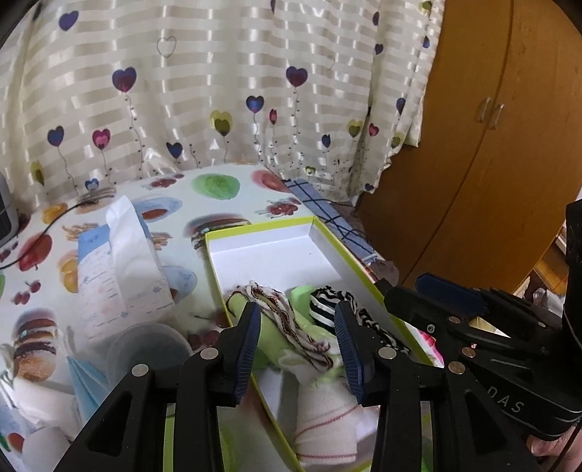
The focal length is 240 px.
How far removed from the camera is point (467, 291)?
5.19 inches

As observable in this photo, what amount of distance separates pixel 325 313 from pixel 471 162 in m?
0.79

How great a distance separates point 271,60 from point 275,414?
67.9 cm

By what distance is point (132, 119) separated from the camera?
1.396 ft

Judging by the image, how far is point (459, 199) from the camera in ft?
2.25

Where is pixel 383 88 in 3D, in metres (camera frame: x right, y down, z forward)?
(0.311, -0.513, 0.660)

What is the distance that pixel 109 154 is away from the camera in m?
0.41

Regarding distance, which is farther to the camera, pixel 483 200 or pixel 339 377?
pixel 483 200

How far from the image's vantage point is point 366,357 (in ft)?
0.24

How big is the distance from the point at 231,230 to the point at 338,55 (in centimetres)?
64.3

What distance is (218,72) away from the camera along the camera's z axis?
452 mm

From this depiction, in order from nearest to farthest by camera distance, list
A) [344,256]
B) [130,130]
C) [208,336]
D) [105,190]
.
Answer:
[208,336] < [344,256] < [105,190] < [130,130]

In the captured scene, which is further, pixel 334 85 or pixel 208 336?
pixel 334 85

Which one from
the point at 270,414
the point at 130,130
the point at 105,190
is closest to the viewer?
the point at 270,414

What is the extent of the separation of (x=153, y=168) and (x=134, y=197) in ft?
0.70

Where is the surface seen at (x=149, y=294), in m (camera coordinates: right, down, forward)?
(-0.107, 0.043, 0.152)

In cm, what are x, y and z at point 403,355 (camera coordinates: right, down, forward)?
(4.1, 4.4, 7.3)

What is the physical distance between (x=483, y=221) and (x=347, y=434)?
2.704 feet

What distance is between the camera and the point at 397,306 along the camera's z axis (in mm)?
128

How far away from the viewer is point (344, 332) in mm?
93

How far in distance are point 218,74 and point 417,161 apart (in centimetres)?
75.1

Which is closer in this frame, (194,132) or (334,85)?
(194,132)

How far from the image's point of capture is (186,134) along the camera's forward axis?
51.4cm
